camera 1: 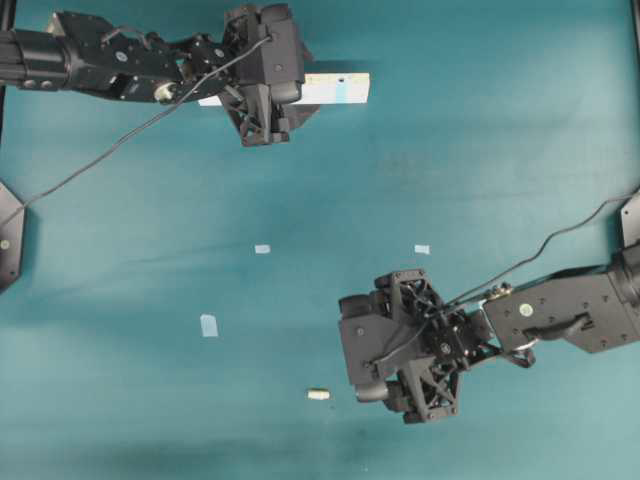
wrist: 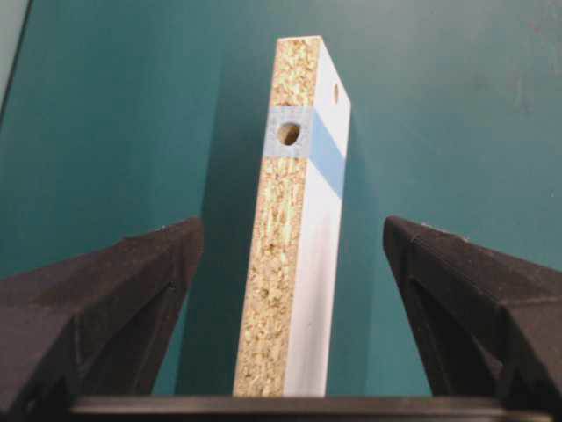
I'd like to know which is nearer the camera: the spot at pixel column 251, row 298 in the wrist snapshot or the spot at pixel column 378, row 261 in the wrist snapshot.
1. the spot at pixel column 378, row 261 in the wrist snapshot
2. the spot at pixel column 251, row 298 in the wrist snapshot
2.
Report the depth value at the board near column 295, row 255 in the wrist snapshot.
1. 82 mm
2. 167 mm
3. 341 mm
2.
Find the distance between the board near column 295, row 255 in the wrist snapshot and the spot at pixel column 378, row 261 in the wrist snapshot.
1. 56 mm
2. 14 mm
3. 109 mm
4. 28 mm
1.
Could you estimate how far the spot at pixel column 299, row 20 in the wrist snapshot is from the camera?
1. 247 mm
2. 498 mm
1.
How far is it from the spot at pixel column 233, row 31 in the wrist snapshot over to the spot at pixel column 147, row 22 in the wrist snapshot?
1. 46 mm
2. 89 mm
1.
